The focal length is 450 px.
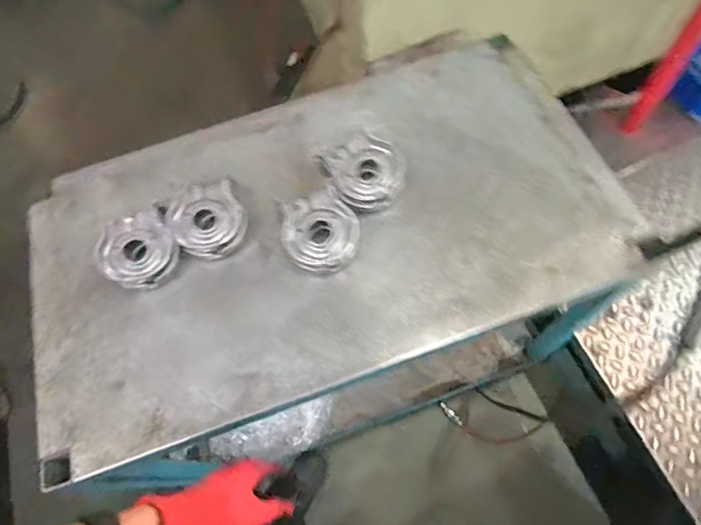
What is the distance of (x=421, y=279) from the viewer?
668 mm

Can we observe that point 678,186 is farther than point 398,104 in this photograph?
Yes

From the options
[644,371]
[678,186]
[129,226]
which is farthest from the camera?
[678,186]

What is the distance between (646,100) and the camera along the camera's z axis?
3.826 feet

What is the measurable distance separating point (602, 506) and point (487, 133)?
1.028 meters

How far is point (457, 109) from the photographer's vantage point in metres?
0.766

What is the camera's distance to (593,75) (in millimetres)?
1150

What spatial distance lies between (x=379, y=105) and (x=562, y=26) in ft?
1.836

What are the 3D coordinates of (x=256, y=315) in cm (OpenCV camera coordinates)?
(-13.5, 7.6, 65.8)

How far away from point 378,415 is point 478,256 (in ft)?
2.180

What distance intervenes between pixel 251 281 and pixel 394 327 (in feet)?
0.728

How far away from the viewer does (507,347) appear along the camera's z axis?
1.166 meters

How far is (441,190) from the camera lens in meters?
0.707

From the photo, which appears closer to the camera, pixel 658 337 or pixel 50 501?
pixel 50 501

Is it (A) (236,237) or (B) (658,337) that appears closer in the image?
(A) (236,237)

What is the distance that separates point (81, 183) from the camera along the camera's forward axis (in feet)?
2.588

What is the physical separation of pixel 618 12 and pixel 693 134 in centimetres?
45.0

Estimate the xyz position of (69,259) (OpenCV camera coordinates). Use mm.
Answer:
(-437, -5, 706)

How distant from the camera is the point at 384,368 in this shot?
2.028ft

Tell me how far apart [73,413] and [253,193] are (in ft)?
1.335

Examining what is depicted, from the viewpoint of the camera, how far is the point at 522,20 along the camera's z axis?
0.974 meters

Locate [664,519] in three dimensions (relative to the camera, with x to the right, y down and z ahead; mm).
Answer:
(718, 588, 1040)

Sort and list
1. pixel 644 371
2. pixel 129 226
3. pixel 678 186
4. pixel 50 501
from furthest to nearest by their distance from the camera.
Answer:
1. pixel 678 186
2. pixel 644 371
3. pixel 129 226
4. pixel 50 501
